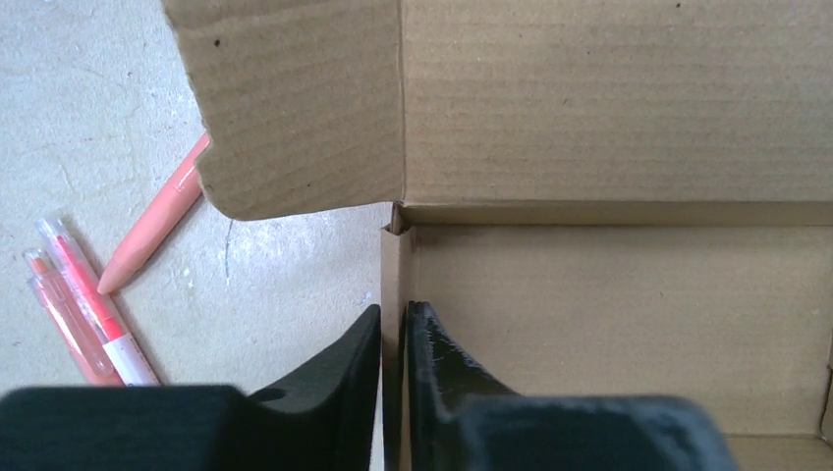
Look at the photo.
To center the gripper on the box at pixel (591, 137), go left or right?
right
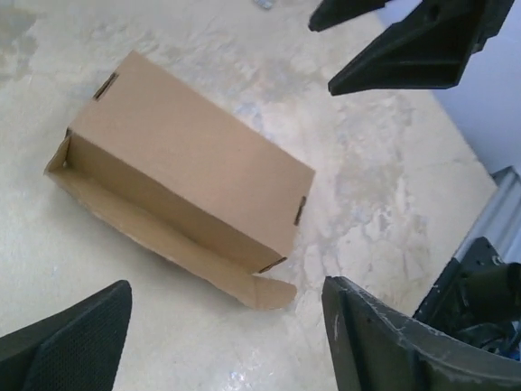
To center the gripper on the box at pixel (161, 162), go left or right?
left
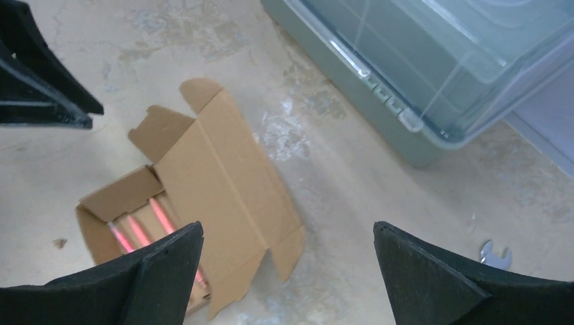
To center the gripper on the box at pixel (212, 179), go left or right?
left
